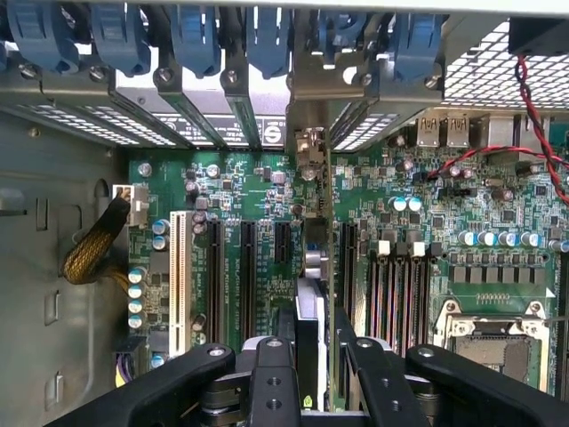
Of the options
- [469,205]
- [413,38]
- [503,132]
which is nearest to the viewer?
[413,38]

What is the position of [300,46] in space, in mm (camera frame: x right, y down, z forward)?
(5, -51, 104)

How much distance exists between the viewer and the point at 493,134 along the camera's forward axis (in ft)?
0.624

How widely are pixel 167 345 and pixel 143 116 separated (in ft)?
0.461

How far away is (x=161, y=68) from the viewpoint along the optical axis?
10.4 cm

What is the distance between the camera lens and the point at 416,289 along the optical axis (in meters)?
0.218

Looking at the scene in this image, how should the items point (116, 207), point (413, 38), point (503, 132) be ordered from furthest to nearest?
point (503, 132), point (116, 207), point (413, 38)

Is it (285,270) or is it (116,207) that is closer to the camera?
(116,207)

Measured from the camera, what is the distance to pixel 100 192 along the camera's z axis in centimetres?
19.8

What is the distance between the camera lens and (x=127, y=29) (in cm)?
9.1

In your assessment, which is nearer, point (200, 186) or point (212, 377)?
point (212, 377)

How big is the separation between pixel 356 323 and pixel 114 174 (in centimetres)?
17.5

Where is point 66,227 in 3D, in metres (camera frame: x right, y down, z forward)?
(-0.104, 0.005, 0.166)

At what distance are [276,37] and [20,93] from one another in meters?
0.081

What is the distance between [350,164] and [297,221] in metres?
0.049

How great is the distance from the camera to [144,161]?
214 mm

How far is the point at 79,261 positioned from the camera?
14.8cm

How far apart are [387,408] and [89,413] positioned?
64mm

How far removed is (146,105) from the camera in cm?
12.6

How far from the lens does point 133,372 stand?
19.5 centimetres

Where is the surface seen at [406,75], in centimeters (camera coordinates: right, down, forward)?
(3.5, -4.1, 10.0)

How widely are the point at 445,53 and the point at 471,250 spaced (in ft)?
0.466

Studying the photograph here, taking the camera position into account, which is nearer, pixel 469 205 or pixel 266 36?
pixel 266 36
